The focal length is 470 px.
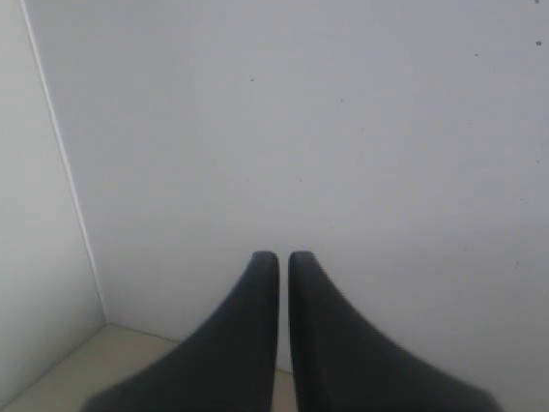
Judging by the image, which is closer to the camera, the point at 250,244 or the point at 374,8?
the point at 374,8

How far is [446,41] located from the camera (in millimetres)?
333

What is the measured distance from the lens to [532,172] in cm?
34.4

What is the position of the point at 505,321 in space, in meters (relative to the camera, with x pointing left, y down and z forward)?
(-0.194, 0.096, 0.404)

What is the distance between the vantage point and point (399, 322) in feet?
1.491

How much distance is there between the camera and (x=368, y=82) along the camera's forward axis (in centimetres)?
37.1

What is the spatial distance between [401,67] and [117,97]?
300 millimetres

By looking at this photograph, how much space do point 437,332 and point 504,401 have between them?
0.085 metres

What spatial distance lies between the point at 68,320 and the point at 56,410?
0.112 meters

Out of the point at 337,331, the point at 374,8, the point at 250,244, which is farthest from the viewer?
the point at 250,244

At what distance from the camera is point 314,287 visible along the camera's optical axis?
0.322 ft

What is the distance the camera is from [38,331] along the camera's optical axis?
592 mm

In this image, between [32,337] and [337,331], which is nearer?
[337,331]

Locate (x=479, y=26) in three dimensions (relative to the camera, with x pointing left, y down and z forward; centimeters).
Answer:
(-14.1, -12.3, 32.0)

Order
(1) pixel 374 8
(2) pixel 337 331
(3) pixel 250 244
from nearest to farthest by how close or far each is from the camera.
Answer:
(2) pixel 337 331 → (1) pixel 374 8 → (3) pixel 250 244

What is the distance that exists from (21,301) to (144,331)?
0.510ft

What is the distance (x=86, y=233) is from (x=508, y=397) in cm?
50.6

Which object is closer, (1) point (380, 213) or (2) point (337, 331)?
(2) point (337, 331)

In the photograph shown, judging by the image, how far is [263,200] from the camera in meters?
0.469

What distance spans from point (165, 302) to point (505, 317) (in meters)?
0.387

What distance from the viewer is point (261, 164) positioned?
1.484ft

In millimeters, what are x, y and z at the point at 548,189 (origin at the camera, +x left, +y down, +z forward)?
(-199, -12, 343)

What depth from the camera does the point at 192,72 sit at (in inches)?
17.49
